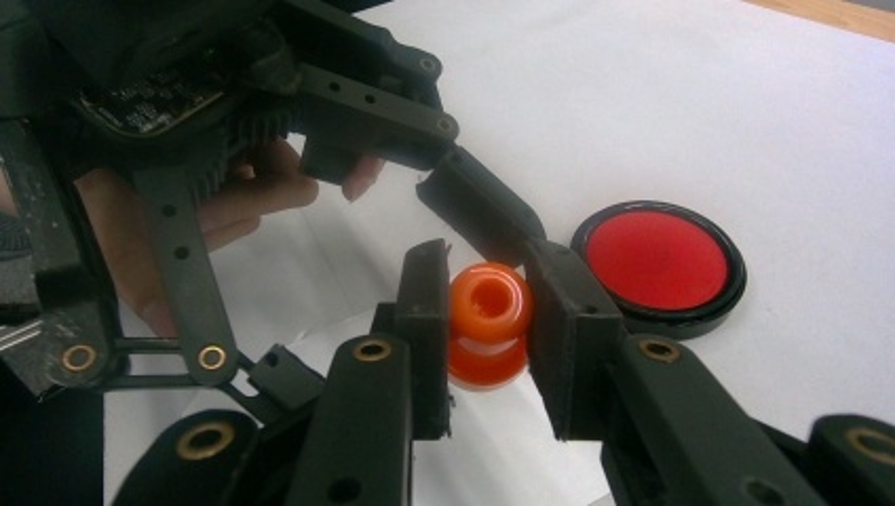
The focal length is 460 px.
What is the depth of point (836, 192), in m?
0.221
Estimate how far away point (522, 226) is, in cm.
13.6
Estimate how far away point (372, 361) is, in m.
0.066
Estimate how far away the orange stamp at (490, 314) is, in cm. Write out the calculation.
Real size ~ 2.6 cm
Endpoints: (488, 389), (493, 263)
Size in pixels = sqrt((493 - 488)**2 + (389 - 263)**2) = 126 px
Depth = focal length * real size / size in pixels = 460 * 2.6 / 126 = 9.5 cm
